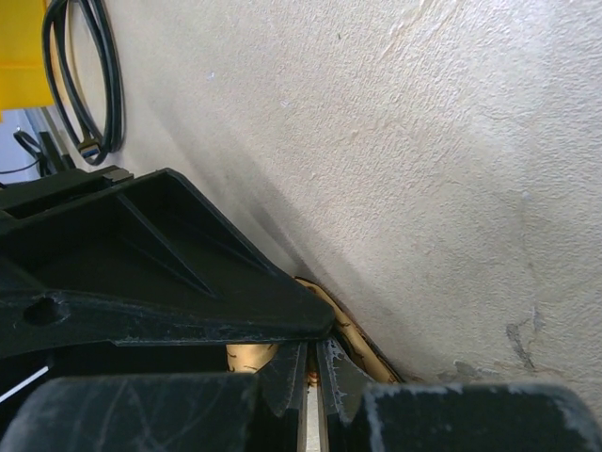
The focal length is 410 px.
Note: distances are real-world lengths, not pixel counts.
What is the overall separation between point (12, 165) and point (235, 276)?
792 mm

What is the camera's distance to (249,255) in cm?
14.3

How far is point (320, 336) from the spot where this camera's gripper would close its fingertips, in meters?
0.02

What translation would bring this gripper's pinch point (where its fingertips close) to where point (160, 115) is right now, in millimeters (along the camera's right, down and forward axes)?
(-84, -100, 89)

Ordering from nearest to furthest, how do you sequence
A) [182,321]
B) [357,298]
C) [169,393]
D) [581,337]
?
[169,393], [581,337], [182,321], [357,298]

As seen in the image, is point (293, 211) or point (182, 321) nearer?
point (182, 321)

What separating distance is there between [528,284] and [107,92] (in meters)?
0.28

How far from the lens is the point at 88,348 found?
0.14 meters

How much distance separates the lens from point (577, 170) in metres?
0.08

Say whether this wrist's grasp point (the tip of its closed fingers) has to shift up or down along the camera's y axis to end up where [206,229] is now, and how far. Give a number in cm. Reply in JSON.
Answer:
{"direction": "up", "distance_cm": 3.7}

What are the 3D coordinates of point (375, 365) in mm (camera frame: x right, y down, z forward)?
(24, 45, 130)

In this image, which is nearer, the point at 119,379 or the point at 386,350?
the point at 119,379

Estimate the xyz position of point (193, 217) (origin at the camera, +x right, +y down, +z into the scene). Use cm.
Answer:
(-3.8, -0.3, 14.8)

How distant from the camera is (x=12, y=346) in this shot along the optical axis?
0.10m

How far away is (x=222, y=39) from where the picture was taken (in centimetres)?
16.6

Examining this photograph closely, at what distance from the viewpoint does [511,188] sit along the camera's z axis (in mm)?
88

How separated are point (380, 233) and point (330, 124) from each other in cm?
3.7

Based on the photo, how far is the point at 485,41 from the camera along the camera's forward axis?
8.5 centimetres

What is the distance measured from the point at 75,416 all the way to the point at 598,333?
0.09 m

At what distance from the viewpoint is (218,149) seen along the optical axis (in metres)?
0.19

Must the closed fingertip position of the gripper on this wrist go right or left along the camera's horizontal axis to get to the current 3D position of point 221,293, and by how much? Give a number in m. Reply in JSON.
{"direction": "left", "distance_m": 0.029}

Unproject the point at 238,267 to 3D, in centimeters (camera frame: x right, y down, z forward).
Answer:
(-2.1, 1.4, 14.1)

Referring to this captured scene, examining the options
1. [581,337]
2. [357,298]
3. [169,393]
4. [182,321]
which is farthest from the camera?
[357,298]

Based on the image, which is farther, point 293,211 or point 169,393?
point 293,211

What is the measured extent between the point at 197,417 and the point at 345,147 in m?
0.10

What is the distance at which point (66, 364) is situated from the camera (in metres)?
0.14
